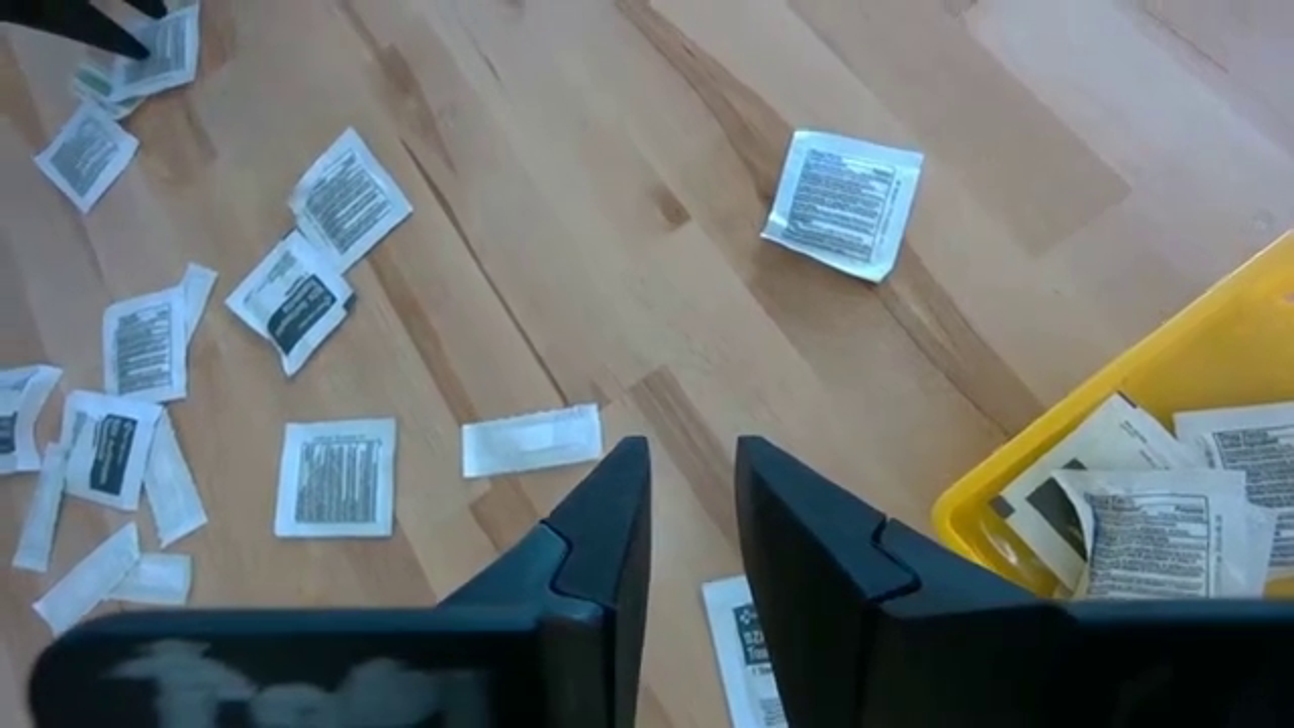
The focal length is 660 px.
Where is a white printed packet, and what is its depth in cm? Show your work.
Pixel: (338, 453)
Endpoints: (335, 421), (335, 536)
Span in the image = 536 - 421 = 115 px
Real span ≈ 5.0 cm
Depth = focal length × real span / span in the image = 660 × 5.0 / 115 = 28.7 cm
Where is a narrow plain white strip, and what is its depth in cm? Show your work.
Pixel: (96, 575)
Endpoints: (45, 620), (137, 541)
Span in the image = √((137 - 45)² + (620 - 541)²) = 121 px
Real span ≈ 5.9 cm
Depth = focal length × real span / span in the image = 660 × 5.9 / 121 = 32.2 cm
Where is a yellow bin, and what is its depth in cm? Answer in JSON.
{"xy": [1216, 360], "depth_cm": 21.4}
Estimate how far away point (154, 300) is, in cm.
33.2
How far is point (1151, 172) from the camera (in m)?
0.235
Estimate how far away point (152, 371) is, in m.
0.323
